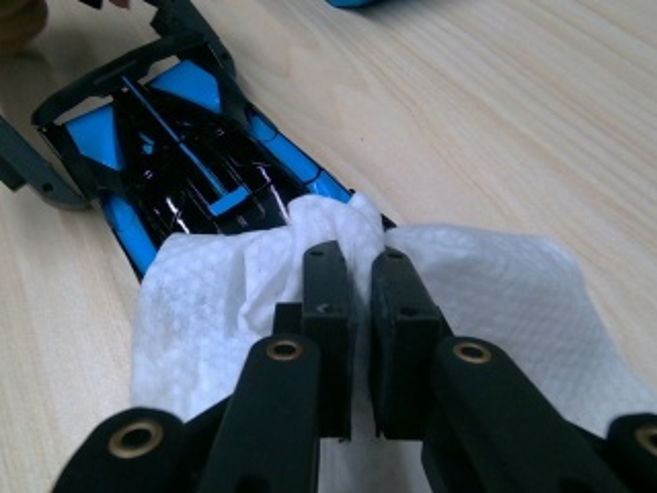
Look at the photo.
From the lens, the white wipe @ (x=212, y=298) is about 0.103 m away.
From the lens, point (x=105, y=253) is about 0.155 m away.
From the lens, point (x=113, y=239) is about 0.158 m away.
From the lens, point (x=21, y=288) is about 0.149 m away.
From the lens, point (x=272, y=344) is about 0.069 m away.
From the lens, point (x=627, y=245) is about 0.143 m away.
